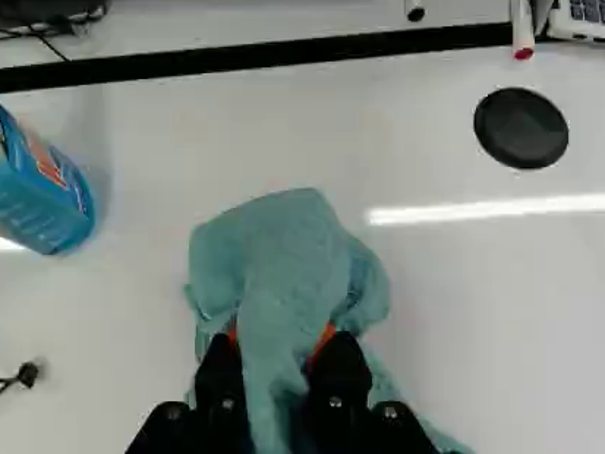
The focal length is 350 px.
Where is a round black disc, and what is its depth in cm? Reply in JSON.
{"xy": [520, 128], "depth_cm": 33.2}
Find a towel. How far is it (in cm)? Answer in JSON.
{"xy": [276, 264], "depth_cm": 13.1}
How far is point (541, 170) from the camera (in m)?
0.325
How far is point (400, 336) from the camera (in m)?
0.290
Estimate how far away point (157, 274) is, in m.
0.306
